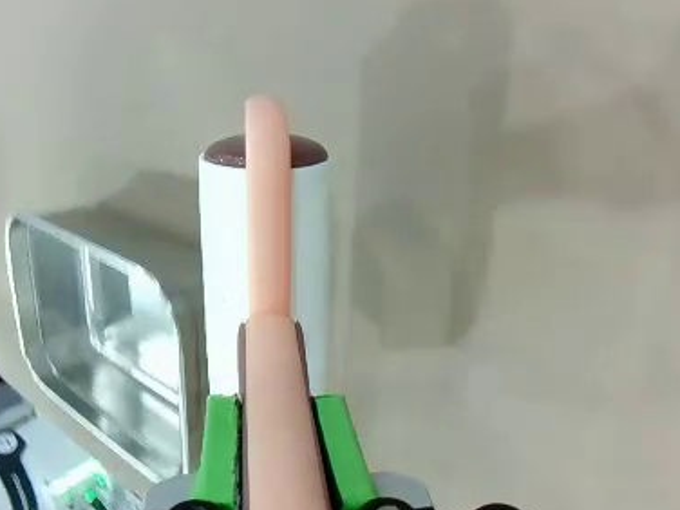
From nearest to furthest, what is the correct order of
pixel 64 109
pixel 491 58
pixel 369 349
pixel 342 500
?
pixel 342 500 < pixel 491 58 < pixel 369 349 < pixel 64 109

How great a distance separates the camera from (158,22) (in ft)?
1.080

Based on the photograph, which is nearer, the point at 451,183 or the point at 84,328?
the point at 451,183

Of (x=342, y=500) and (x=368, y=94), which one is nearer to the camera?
(x=342, y=500)

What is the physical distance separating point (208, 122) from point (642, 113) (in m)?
0.210

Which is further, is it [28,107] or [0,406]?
[0,406]

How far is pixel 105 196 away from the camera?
1.315ft

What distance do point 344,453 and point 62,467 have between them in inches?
30.62

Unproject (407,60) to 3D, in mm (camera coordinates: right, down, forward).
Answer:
(27, -75, 246)

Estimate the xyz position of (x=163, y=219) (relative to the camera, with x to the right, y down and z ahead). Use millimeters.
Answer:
(-101, -20, 367)

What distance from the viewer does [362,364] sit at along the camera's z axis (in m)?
0.298

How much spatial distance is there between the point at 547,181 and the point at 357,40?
0.314ft

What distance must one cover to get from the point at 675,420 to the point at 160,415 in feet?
0.984

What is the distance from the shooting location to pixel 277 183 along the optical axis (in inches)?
6.52

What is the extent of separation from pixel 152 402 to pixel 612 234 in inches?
11.92

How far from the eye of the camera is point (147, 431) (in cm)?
37.7

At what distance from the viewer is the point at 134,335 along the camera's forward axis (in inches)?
16.55

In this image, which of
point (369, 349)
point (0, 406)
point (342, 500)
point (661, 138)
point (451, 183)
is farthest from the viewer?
point (0, 406)

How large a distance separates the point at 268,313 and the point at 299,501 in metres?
0.064

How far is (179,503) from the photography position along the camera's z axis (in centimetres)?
10.9

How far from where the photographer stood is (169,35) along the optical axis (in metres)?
0.327

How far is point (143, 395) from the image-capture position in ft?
1.344

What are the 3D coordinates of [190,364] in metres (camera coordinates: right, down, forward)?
(-0.068, 0.050, 0.295)
